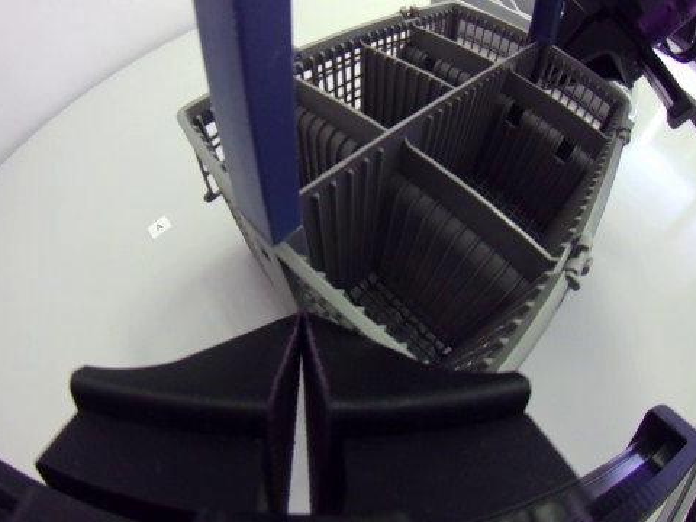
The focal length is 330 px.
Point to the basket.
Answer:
[432,218]

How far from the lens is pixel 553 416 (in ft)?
0.547

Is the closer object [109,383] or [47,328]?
[109,383]

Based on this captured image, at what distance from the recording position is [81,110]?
1.048 ft

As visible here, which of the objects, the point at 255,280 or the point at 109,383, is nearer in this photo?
the point at 109,383

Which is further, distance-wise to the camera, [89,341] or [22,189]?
[22,189]

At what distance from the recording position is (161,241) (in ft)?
0.729

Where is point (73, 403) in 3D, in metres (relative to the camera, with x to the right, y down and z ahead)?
(-0.191, 0.110, 0.158)

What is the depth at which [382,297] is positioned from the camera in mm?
208

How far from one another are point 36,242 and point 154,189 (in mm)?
151

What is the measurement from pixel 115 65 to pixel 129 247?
401mm

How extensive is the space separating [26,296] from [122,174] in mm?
157

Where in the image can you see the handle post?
[251, 100]

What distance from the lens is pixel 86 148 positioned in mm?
278

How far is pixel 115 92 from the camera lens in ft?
1.091

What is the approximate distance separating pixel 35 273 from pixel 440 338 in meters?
0.347

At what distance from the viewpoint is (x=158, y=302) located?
19.9 cm

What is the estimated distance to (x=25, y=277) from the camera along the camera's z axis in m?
0.200

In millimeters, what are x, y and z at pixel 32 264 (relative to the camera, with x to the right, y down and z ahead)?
(-300, 11, 207)
